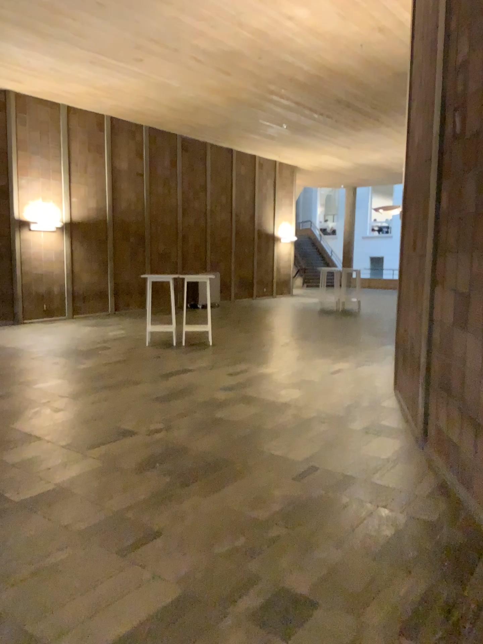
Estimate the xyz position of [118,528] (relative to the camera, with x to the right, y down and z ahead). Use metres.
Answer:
(-0.70, 1.17, 3.02)

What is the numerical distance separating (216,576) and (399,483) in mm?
1625

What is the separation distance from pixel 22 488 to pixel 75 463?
470 millimetres

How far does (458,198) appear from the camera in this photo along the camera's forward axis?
3773 millimetres

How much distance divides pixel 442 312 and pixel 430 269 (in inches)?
13.1

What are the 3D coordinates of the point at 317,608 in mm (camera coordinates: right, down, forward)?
(326, 1266, 2365)

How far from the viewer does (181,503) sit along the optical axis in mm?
3338

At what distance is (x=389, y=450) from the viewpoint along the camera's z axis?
14.1 ft

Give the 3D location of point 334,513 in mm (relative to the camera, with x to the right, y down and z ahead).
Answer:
(554, 1162, 3246)

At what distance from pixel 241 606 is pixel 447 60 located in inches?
138

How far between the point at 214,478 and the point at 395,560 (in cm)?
138

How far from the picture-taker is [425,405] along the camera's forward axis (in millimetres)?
4320

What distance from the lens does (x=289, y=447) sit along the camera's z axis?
4305mm

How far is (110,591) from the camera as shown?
2.47 metres

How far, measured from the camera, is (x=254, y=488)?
11.7ft

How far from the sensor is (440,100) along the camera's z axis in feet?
12.0

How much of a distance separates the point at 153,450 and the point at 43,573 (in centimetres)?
163

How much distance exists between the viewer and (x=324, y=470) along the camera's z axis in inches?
153
